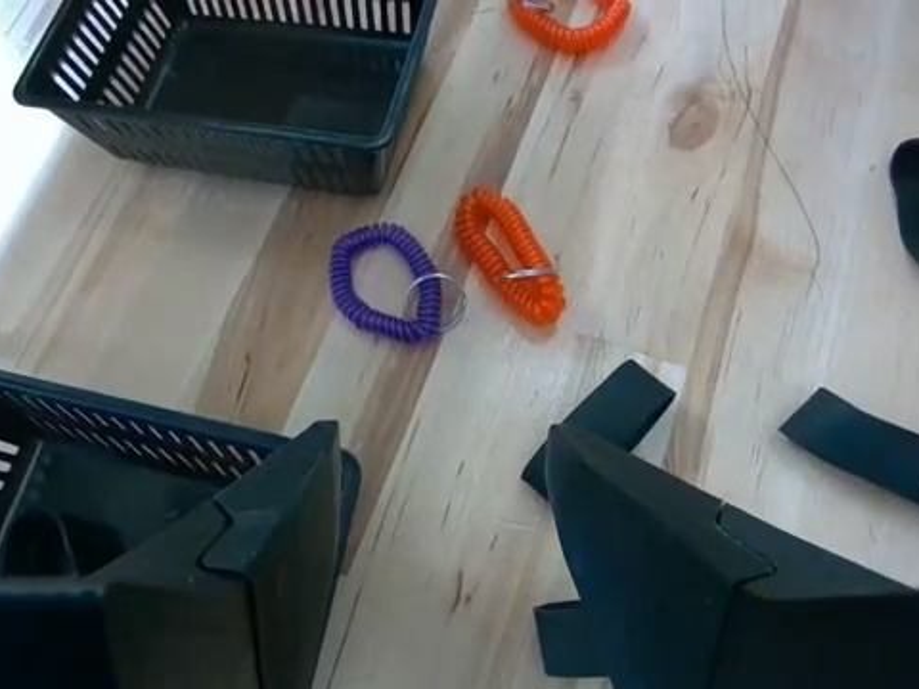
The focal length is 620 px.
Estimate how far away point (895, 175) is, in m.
0.236
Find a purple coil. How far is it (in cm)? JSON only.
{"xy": [376, 236], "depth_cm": 25.4}
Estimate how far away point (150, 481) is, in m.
0.232
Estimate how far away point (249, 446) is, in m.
0.180
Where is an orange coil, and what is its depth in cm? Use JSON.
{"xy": [535, 295], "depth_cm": 22.9}
